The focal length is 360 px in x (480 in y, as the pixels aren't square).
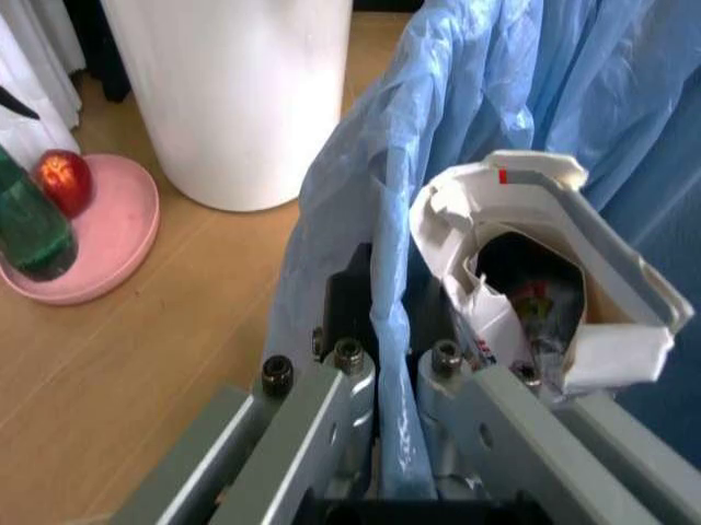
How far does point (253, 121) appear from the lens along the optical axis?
19.31 inches

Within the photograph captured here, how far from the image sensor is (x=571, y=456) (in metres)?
0.06

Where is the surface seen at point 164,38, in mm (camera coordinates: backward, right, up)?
(-421, -218, 202)

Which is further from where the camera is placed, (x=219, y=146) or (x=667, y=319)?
(x=219, y=146)

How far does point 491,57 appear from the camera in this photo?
0.15 meters

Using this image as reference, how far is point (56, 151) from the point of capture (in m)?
0.51

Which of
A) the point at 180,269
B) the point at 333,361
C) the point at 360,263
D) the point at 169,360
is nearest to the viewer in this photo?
the point at 333,361

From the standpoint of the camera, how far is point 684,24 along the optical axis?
0.495ft

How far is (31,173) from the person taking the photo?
0.50 m

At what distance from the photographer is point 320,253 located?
0.14 metres

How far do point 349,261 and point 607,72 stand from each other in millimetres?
142

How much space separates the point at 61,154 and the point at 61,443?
30.4 centimetres

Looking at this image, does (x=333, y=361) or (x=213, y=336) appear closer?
(x=333, y=361)

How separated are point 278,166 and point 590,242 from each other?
19.19 inches

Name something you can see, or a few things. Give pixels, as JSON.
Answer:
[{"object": "torn white carton", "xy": [548, 251]}, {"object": "blue bag", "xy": [372, 230]}]

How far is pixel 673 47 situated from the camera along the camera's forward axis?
0.500 feet

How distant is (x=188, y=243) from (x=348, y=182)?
1.678 ft

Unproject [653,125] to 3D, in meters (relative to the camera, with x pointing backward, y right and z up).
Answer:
(-0.165, 0.143, 0.049)
